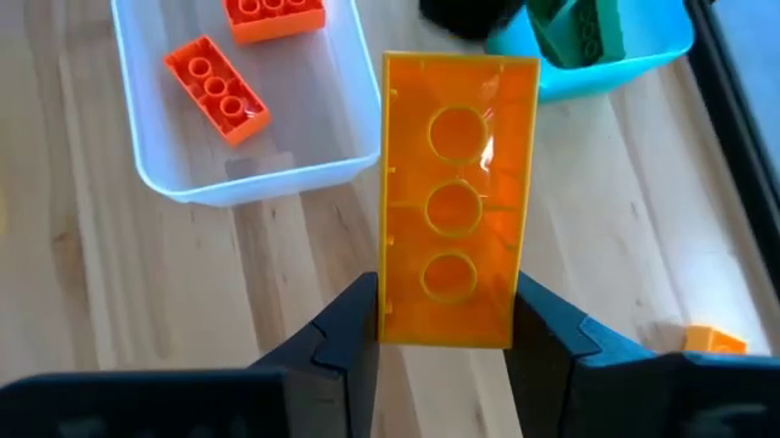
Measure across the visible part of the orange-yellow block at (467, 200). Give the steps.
Real size ≈ 3.6 cm
Edge pixels: (381, 197), (525, 203)
Size in the image = √((525 − 381)² + (203 − 197)²) = 144 px
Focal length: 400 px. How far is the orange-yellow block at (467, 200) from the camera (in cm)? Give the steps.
Depth = focal length × real size ÷ size in the image = 400 × 3.6 ÷ 144 = 10.0 cm
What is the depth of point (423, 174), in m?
0.100
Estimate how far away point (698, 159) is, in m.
0.340
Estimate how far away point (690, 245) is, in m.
0.322
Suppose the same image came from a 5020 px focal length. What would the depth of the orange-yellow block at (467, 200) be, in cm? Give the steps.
Depth = focal length × real size ÷ size in the image = 5020 × 3.6 ÷ 144 = 125.5 cm
